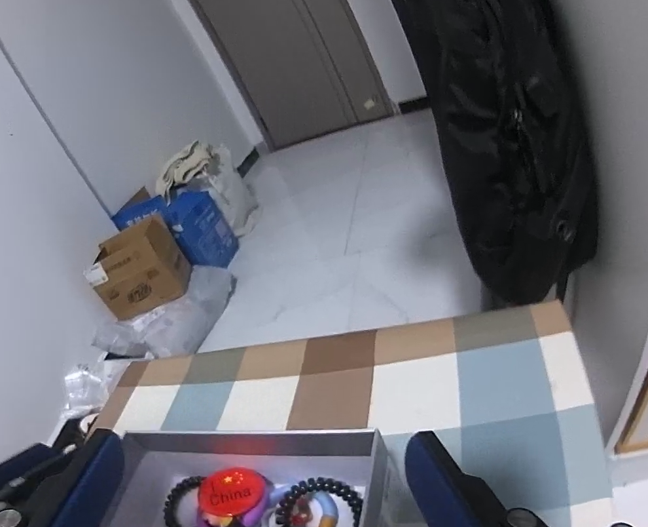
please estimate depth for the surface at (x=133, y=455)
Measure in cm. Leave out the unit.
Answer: 23.6
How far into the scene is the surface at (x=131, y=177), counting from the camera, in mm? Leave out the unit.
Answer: 1453
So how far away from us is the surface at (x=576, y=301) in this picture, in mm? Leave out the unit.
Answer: 521
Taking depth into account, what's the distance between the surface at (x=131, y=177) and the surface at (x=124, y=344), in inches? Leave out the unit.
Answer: 28.1
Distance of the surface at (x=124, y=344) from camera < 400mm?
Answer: No
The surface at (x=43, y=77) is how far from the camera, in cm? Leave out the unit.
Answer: 107.8
